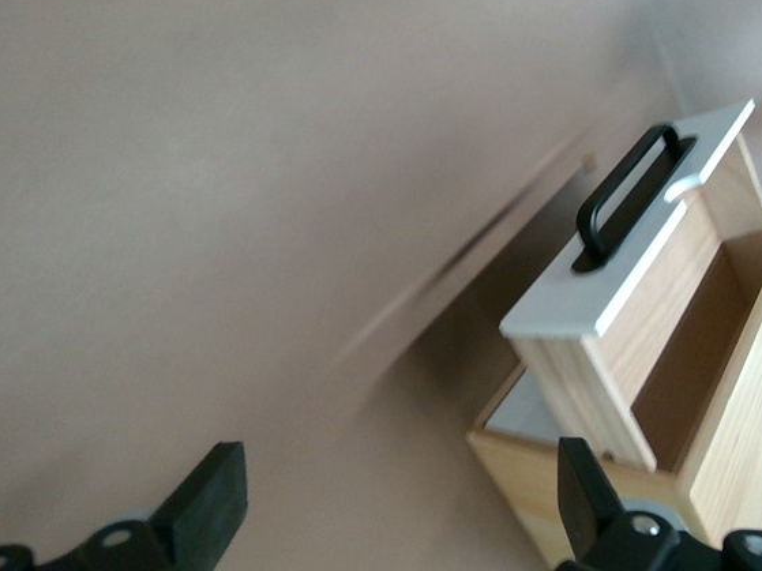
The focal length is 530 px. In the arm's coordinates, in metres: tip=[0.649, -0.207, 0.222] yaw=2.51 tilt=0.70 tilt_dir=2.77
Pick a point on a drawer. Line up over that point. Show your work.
Drawer: pixel (652, 312)
Spot straight below the gripper: (200, 372)
Offset right in the image ≈ 0.329 m
Offset up in the image ≈ 0.026 m
Image right, in the arm's axes = (cos(yaw), sin(yaw)) = (cos(2.51), sin(2.51)) = (-0.807, 0.590)
Image up, in the arm's axes = (-sin(yaw), cos(yaw)) = (-0.590, -0.807)
Move = offset right × image right + offset up × image up = 0.329 × (-0.807, 0.590) + 0.026 × (-0.590, -0.807) = (-0.281, 0.173) m
Target = tip + move = (0.649, -0.207) + (-0.281, 0.173) = (0.368, -0.034) m
Length of the move = √((-0.281)² + 0.173²) = 0.330 m
Lined up before moving (within 0.02 m)? 0.330 ≥ 0.02, so no
